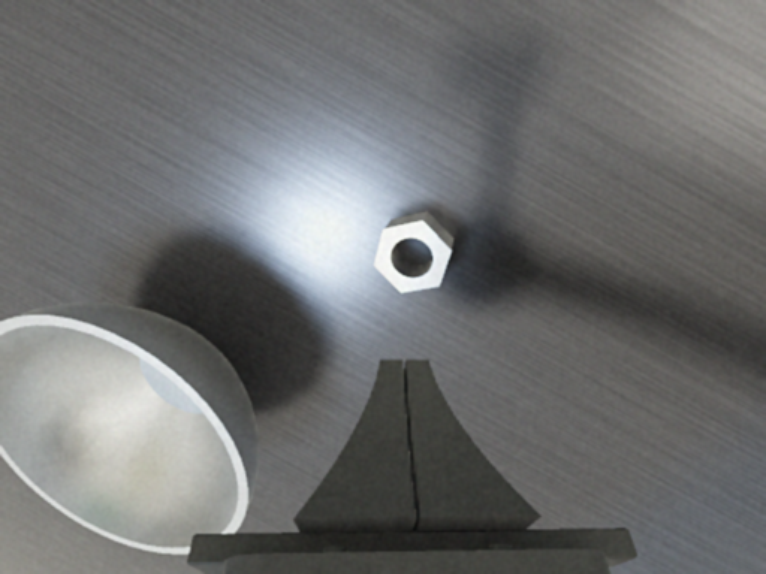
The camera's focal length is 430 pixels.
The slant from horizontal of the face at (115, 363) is 39°.
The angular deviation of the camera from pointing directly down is 28°.
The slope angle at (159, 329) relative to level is 68°.
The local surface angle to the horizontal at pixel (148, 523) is 77°.
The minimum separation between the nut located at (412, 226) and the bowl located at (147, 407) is 2.9 in.
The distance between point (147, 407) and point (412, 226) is 7.3 in.
